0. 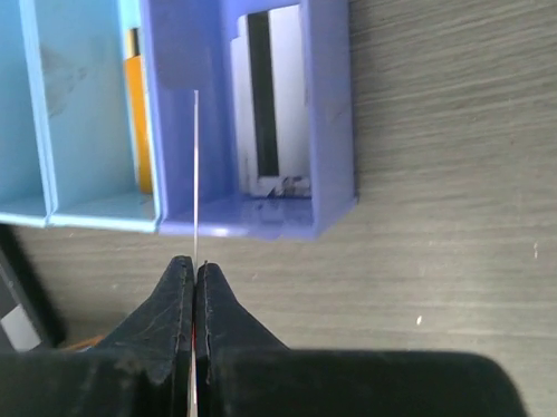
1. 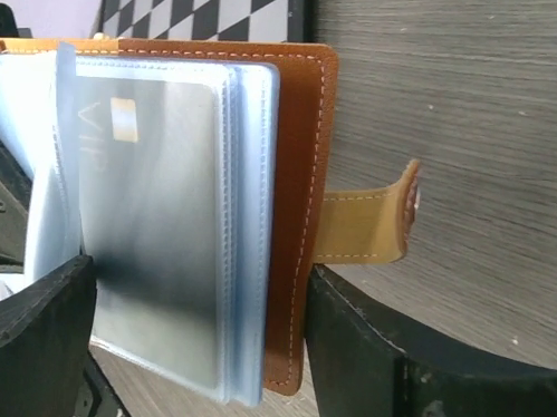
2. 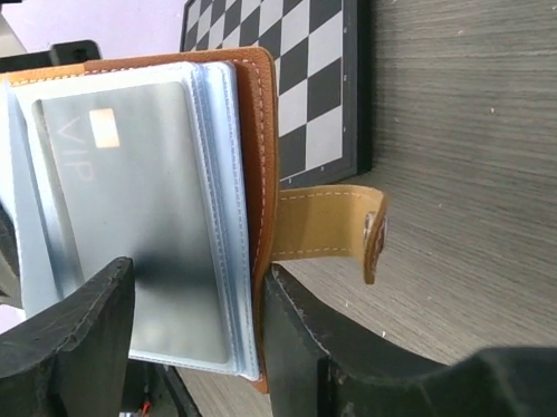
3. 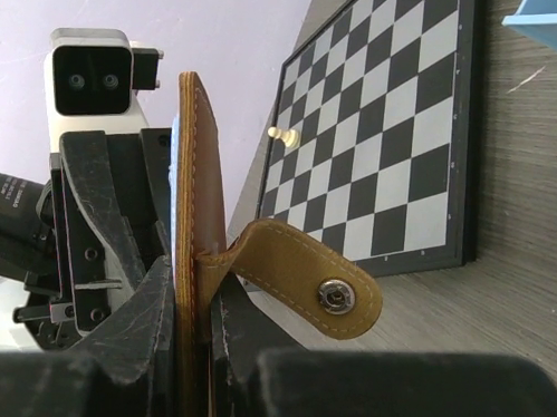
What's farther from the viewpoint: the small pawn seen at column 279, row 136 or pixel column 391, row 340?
The small pawn seen at column 279, row 136.
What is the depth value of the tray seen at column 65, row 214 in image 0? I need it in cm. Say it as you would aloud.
Twenty-five centimetres.
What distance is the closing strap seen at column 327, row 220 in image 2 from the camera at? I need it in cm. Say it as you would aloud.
Fourteen centimetres.
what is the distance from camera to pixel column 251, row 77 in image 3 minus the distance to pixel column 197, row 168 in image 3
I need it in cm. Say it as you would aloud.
Sixty-six centimetres.
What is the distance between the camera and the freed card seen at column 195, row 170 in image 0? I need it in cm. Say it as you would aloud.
Twenty-four centimetres.
